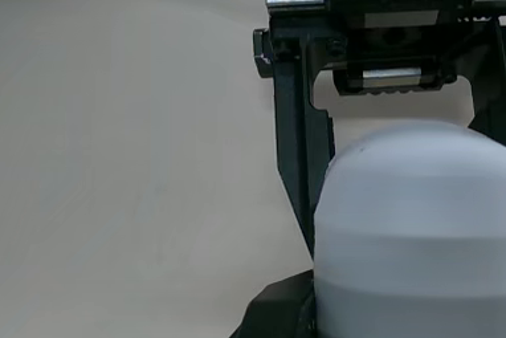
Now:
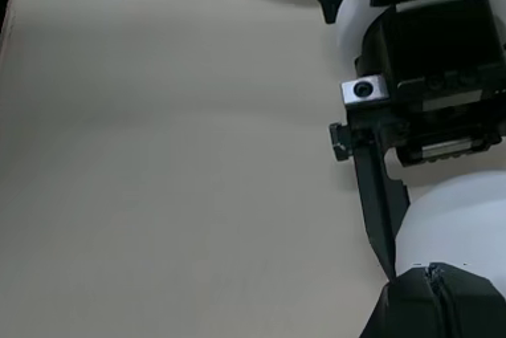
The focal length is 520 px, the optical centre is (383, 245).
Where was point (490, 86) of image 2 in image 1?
[449, 8]
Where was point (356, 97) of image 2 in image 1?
out of view
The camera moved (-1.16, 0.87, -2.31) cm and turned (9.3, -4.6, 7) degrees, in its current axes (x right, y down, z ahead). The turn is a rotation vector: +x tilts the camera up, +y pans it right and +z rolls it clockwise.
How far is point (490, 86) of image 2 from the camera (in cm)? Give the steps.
Match in image 1: (449, 8)
Lens distortion: small
Corrected for the turn = (449, 8) rotated by (-9.3, 4.6, -7) degrees = (464, 93)
Shift in x = 464 - 490 = -26 px
Pixels from centre = 464 - 383 = 81 px
Depth = (focal length × move right - pixels from centre × move ahead) / shift = (520 × (-1.16) - 81 × (-2.31)) / (-26) = (-603.2 - (-187.11)) / (-26) = -416.09 / (-26) = 16.0 cm
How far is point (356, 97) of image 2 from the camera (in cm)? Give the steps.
Match in image 1: out of view, so can't triangulate
Depth by eye ≈ 17.0 cm
